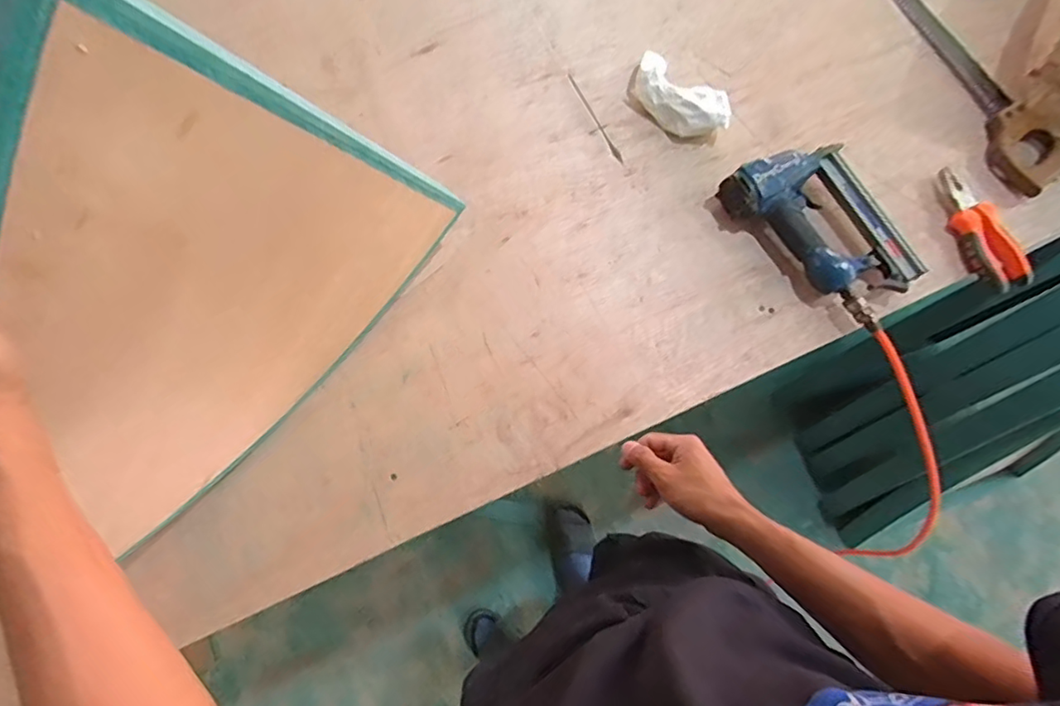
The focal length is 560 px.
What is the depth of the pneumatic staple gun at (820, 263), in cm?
71.6
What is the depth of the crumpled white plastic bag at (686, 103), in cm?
77.1
